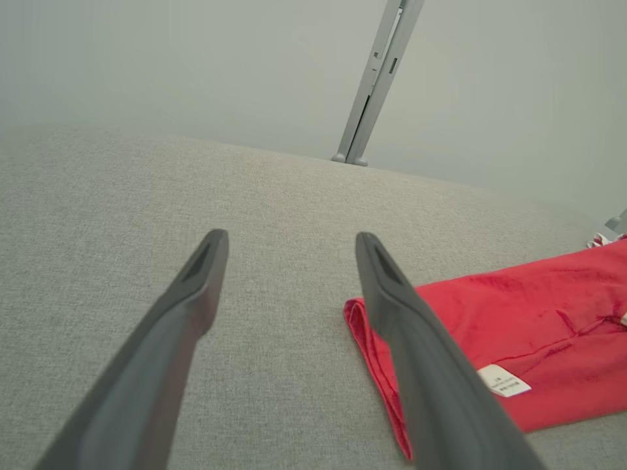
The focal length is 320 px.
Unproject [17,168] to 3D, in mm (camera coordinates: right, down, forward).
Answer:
(-316, -71, 299)

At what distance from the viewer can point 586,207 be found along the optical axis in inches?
44.78

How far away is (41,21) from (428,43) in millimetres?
855

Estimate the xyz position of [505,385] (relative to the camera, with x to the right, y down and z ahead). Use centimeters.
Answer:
(13.2, 10.3, 22.9)

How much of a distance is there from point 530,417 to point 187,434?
0.787 ft

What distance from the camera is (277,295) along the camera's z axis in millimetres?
262

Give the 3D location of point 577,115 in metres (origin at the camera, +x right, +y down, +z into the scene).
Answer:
(0.737, -0.336, 0.917)

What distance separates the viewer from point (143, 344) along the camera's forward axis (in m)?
0.063

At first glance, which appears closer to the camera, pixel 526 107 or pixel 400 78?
pixel 400 78

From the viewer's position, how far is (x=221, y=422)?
0.187m

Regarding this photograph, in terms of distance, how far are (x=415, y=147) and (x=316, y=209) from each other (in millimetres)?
647

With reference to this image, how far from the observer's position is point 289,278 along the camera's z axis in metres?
0.278

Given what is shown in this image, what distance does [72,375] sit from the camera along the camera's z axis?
17.7 centimetres

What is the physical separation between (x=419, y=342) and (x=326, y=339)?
0.608 ft

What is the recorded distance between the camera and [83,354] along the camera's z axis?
18.7 centimetres

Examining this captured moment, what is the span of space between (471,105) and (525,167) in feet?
0.997

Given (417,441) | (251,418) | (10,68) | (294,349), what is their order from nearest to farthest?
(417,441)
(251,418)
(294,349)
(10,68)

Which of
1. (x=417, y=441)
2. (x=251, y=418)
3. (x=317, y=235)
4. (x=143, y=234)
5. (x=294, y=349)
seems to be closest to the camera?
(x=417, y=441)

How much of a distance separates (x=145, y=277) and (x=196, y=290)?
19.3 centimetres

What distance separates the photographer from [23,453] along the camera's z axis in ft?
0.481

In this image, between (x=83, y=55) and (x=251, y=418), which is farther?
(x=83, y=55)

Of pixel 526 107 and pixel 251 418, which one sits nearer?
pixel 251 418

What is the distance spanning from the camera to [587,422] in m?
0.268
